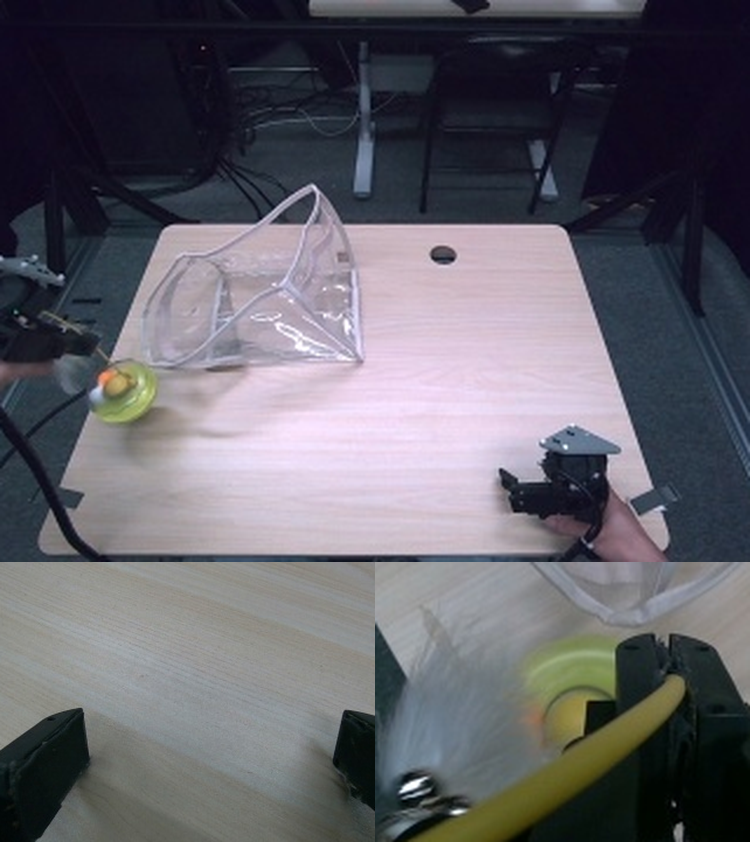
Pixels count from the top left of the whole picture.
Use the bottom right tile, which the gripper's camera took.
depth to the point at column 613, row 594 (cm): 23
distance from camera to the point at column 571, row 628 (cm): 32
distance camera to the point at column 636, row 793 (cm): 7
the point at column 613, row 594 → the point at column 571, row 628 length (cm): 9
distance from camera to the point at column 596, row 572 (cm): 24
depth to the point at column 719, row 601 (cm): 30
